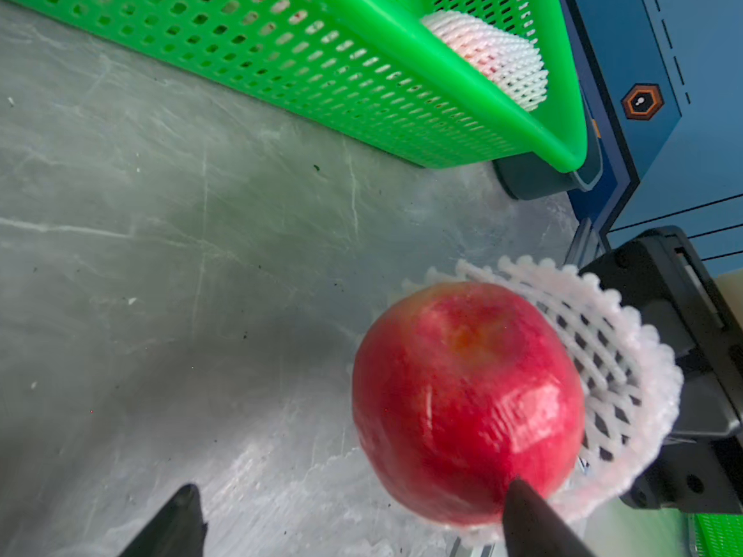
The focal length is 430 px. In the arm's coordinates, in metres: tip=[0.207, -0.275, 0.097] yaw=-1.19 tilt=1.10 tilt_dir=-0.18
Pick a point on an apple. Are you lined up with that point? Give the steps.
Apple: at (468, 404)
Spot straight below the gripper: (183, 485)
Error right in the image ≈ 0.012 m
Error up in the image ≈ 0.020 m
Image right, in the arm's axes = (cos(yaw), sin(yaw)) = (cos(-1.19), sin(-1.19)) = (0.372, -0.928)
Image up, in the arm's axes = (-sin(yaw), cos(yaw)) = (0.928, 0.372)
Move = error right * image right + error up * image up = 0.012 * (0.372, -0.928) + 0.020 * (0.928, 0.372) = (0.023, -0.004) m
Goal = tip + move = (0.207, -0.275) + (0.023, -0.004) = (0.230, -0.279) m
Length of the move = sqrt(0.023^2 + (-0.004)^2) = 0.023 m
Lined up (within 0.02 m)? 0.023 >= 0.02, so no
